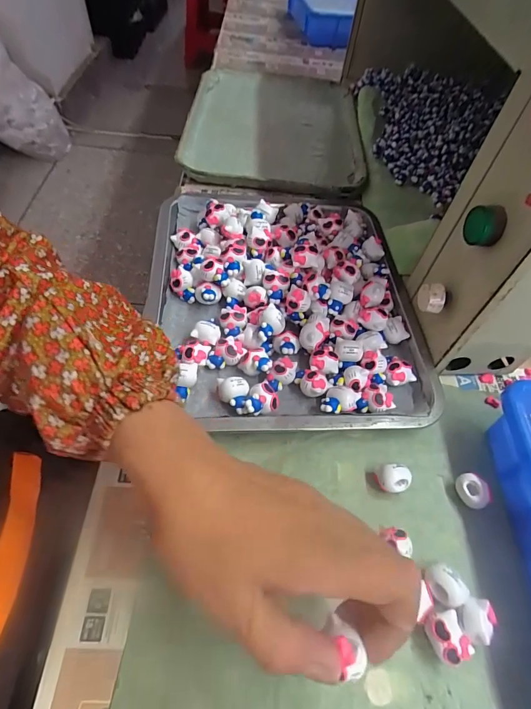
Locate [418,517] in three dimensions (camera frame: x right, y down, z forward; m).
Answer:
(0.115, 0.122, 0.291)

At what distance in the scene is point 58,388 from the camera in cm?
20.9

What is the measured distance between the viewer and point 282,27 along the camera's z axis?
2.715 ft

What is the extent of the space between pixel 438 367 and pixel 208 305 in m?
0.226

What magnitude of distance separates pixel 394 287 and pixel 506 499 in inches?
8.70

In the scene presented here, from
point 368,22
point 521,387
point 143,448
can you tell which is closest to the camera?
point 143,448

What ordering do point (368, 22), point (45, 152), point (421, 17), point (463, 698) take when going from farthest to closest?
point (45, 152)
point (421, 17)
point (368, 22)
point (463, 698)

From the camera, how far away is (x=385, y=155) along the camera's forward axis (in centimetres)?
53.9

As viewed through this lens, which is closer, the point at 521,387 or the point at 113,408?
the point at 113,408

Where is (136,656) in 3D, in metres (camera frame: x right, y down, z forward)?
(-0.077, 0.181, 0.233)

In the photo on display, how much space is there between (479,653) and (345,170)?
53.3 centimetres

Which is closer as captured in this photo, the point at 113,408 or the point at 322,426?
the point at 113,408

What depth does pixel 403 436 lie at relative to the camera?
329mm

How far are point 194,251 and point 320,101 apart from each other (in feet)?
1.423

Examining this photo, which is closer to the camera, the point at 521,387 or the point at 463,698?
the point at 463,698

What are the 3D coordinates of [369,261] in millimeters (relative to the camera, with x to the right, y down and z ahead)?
(114, -102, 424)

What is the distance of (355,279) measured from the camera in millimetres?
386

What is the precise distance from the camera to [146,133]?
197.1cm

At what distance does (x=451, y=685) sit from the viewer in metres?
0.236

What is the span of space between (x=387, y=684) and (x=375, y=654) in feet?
0.250

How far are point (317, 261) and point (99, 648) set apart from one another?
1.131ft

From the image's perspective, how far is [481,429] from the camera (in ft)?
1.112

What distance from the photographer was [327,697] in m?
0.229
